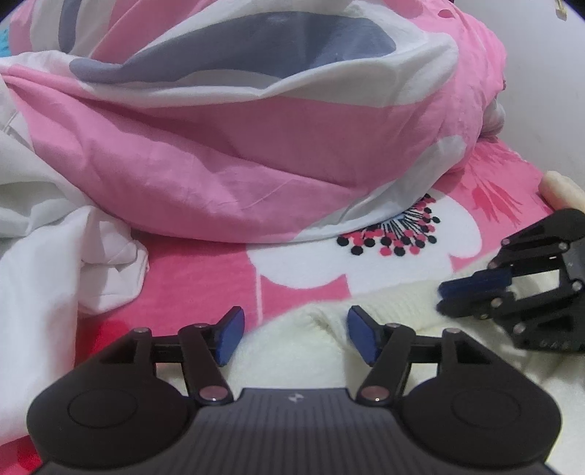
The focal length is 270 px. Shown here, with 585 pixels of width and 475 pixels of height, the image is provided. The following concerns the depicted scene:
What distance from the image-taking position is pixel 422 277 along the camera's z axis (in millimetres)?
198

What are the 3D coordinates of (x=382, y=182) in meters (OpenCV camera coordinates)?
(0.074, -0.058, 0.214)

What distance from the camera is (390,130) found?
0.587 feet

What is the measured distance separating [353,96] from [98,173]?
17.0 centimetres

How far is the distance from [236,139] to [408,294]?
0.514 ft

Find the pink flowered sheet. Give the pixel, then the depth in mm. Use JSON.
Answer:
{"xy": [205, 278], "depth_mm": 184}

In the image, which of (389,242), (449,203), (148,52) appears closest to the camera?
(148,52)

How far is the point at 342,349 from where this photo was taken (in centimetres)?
14.2

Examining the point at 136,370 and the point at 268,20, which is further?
the point at 268,20

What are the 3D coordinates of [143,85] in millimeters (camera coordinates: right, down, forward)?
(-94, -104, 128)

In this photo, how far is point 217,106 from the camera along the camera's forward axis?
15.0 centimetres

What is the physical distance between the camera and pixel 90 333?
0.137 meters

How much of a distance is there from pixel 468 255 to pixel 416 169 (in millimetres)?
96

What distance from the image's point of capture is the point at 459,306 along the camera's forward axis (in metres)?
0.152

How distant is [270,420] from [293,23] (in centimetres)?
19.8

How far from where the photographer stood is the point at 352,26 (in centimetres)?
14.5

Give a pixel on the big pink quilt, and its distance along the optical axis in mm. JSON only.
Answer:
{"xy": [256, 154], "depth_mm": 180}

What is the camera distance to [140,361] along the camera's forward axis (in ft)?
0.232

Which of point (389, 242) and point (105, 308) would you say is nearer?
point (105, 308)
